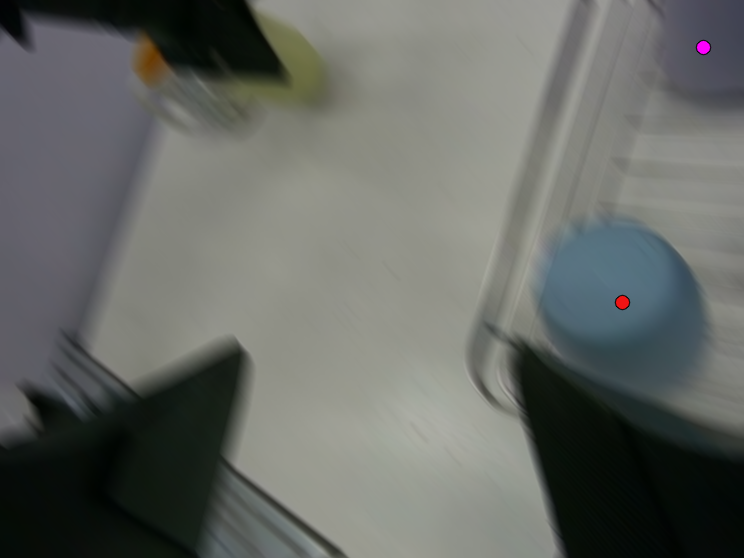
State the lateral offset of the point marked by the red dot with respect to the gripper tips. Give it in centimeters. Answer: Should be 9.4 cm to the right.
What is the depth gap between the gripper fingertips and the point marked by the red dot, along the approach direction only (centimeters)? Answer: Estimated 2.5 cm.
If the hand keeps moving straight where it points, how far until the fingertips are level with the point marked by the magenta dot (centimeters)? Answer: That'd be 16.4 cm.
